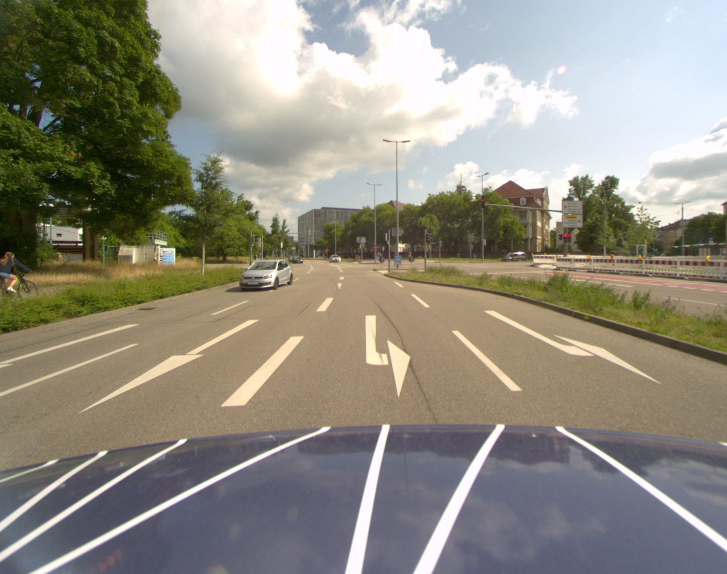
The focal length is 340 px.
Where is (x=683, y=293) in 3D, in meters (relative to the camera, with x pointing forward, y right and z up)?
(12.20, 12.27, -0.26)

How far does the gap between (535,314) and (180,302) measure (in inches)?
491

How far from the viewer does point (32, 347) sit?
7.54 m

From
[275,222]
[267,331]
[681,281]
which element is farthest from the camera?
[275,222]

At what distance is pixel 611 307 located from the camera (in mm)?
8011

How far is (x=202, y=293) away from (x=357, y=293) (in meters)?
7.02

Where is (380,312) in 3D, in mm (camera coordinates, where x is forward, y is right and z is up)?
(9916, 535, -711)

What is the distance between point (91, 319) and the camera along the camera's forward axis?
1004 centimetres

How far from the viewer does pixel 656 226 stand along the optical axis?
26775 millimetres

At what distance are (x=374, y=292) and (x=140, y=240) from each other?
17.7m

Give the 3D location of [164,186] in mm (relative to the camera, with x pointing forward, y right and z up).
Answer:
(19368, -11069, 5684)

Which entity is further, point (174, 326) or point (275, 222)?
point (275, 222)

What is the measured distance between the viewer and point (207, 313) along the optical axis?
36.0ft

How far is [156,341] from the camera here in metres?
7.61

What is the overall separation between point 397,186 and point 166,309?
77.7 feet

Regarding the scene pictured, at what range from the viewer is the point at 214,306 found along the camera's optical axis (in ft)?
40.5

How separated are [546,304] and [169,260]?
32.4m

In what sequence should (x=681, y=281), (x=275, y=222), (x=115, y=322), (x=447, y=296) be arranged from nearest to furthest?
1. (x=115, y=322)
2. (x=447, y=296)
3. (x=681, y=281)
4. (x=275, y=222)

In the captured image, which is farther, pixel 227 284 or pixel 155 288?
pixel 227 284

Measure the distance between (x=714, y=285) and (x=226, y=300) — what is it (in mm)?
21828

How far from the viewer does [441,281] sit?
54.6ft

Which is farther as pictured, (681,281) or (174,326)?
(681,281)

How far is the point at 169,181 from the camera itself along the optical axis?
19.2 meters
